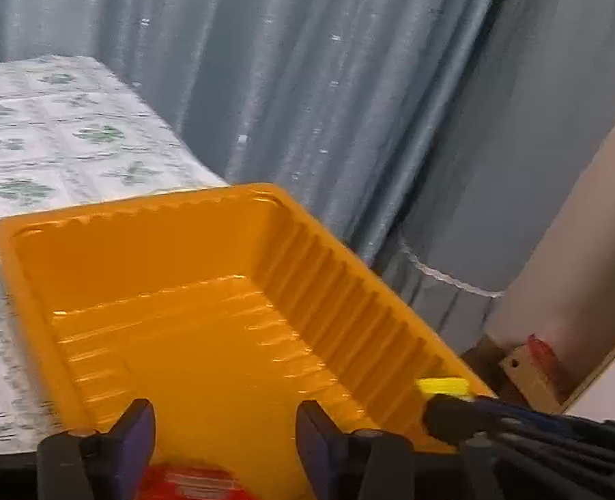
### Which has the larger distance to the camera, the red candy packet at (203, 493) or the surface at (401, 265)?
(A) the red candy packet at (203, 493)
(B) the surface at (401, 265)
B

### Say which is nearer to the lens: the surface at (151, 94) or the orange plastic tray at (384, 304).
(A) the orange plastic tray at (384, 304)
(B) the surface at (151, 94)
A

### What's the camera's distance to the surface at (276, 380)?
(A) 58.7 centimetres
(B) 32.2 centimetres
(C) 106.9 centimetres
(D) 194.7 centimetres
B

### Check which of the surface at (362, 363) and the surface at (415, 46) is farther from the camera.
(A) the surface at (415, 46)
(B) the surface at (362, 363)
A

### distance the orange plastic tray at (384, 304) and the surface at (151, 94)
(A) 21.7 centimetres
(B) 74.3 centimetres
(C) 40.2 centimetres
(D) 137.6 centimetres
B

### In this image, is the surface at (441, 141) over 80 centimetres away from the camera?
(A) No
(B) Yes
B

